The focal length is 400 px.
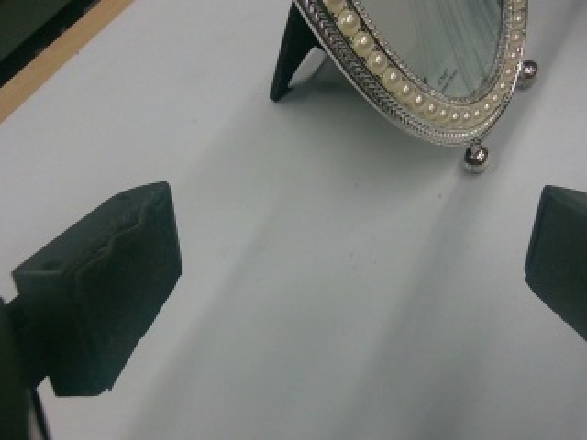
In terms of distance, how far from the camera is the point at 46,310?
65mm

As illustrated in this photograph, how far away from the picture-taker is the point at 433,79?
147 millimetres

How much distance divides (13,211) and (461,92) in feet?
0.857

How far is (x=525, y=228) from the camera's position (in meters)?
0.150

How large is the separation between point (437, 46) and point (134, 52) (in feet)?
0.830

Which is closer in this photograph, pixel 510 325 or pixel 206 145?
pixel 510 325

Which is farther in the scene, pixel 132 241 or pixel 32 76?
pixel 32 76

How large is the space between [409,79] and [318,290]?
0.089 metres

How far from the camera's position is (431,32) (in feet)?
0.468

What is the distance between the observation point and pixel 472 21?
15.5cm

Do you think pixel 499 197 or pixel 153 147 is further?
pixel 153 147

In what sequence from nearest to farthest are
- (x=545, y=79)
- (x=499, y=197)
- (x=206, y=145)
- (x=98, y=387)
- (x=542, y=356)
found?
1. (x=98, y=387)
2. (x=542, y=356)
3. (x=499, y=197)
4. (x=545, y=79)
5. (x=206, y=145)

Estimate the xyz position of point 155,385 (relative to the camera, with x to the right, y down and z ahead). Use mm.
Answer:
(-56, 67, 165)

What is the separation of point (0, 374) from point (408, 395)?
0.119 m

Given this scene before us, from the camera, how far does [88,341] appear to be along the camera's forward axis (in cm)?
6.7

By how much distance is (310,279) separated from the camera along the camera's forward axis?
16.8 centimetres

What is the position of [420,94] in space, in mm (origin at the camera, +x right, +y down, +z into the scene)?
(45, -45, 137)

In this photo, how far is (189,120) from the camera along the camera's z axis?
249 millimetres

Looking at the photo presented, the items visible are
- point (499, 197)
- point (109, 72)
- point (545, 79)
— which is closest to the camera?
point (499, 197)

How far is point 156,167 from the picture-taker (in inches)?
9.24

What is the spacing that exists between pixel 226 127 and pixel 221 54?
0.075 metres

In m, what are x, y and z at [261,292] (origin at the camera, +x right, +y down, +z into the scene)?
(-0.013, 0.031, 0.172)

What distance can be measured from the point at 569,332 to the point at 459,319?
36mm
